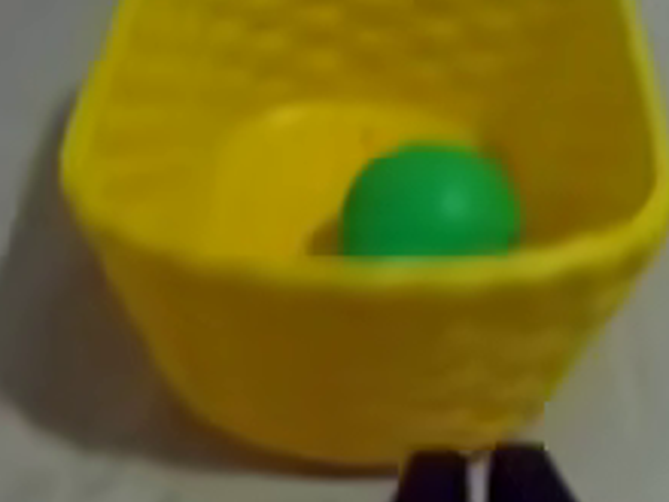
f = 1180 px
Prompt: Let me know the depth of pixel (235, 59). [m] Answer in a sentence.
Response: The distance between the lens and pixel (235, 59) is 0.520 meters.

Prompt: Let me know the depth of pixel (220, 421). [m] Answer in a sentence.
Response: The distance between the lens and pixel (220, 421) is 0.399 meters.

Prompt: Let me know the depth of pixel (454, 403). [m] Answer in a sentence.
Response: The distance between the lens and pixel (454, 403) is 0.364 meters.

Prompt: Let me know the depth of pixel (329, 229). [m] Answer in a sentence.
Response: The distance between the lens and pixel (329, 229) is 0.493 meters.

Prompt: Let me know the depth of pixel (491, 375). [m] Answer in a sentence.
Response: The distance between the lens and pixel (491, 375) is 0.354 meters.

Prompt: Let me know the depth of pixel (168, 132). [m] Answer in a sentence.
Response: The distance between the lens and pixel (168, 132) is 0.473 meters.

